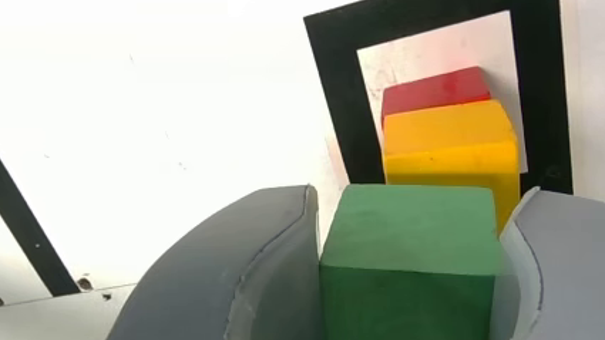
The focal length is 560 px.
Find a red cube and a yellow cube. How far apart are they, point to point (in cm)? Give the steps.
Red cube: pixel (434, 90), depth ≈ 21.9 cm
Yellow cube: pixel (450, 152), depth ≈ 16.1 cm
Offset in the image plane ≈ 3.5 cm
Depth offset = 21.9 - 16.1 = 5.8 cm
Distance = √(offset in the image plane² + depth offset²) = √(3.5² + 5.8²) = 6.8 cm
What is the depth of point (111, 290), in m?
0.317
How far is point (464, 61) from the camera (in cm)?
22.7
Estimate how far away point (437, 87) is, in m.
0.220
